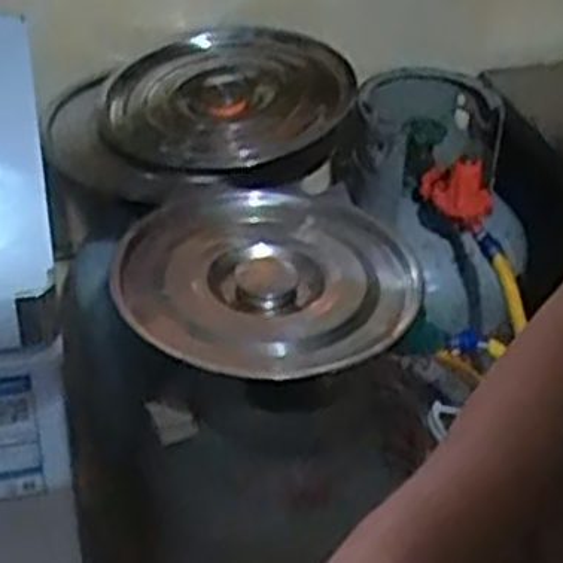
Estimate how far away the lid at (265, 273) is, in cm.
103.7
